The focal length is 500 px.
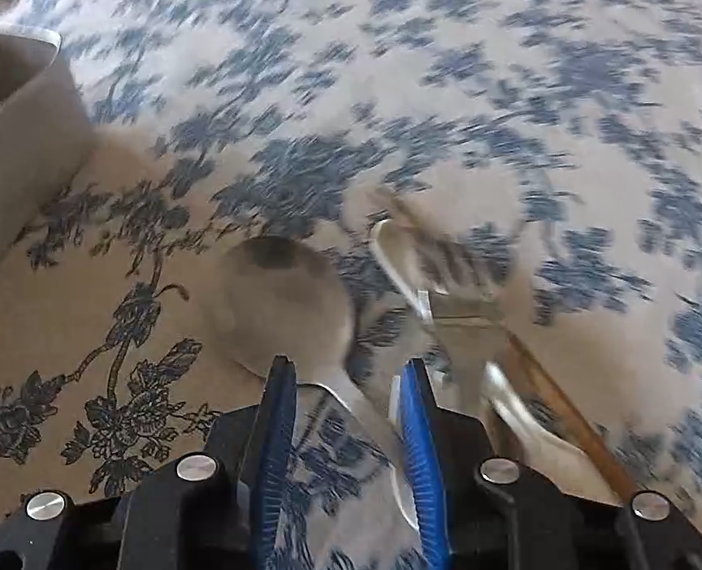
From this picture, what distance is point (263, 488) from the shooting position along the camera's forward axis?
80mm

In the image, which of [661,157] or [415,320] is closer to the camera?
[415,320]

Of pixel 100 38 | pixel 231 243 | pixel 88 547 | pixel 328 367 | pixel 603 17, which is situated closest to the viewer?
pixel 88 547

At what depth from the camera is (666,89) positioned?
251mm

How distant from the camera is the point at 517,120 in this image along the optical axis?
222mm

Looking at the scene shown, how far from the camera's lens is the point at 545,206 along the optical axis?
0.632 ft

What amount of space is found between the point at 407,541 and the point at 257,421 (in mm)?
63

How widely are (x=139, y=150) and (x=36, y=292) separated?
8.1 centimetres

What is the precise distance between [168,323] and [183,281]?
1.7 centimetres

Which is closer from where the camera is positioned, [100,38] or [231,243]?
[231,243]

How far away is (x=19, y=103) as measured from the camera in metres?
0.152

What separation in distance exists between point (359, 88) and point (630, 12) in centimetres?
26.4

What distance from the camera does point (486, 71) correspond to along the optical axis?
24.2 centimetres

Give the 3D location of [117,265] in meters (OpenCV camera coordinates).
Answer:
(-0.087, -0.006, 0.173)

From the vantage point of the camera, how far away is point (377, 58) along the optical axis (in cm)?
24.7

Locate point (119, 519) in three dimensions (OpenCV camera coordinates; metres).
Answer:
(-0.037, 0.038, 0.068)

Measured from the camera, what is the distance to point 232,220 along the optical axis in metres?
0.185

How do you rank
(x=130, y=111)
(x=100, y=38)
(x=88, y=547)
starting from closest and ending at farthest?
(x=88, y=547), (x=130, y=111), (x=100, y=38)

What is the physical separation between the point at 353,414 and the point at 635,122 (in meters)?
0.215

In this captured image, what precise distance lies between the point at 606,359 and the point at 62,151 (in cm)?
23.0

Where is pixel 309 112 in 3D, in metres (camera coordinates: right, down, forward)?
(-0.019, -0.080, 0.222)

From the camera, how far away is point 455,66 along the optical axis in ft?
0.801

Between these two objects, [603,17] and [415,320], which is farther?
[603,17]
